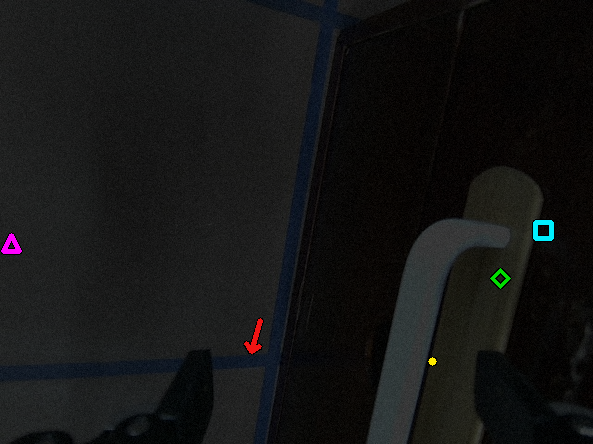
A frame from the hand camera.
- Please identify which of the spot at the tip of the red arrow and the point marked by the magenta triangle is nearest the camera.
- The point marked by the magenta triangle.
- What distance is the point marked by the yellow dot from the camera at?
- Approx. 19.9 cm.
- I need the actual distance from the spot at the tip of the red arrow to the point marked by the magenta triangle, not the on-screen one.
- Approx. 17.8 cm.
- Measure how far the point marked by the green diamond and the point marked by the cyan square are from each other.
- Approx. 2.5 cm.
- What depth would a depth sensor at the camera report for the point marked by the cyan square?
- Approx. 16.4 cm.
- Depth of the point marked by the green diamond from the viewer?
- Approx. 17.3 cm.
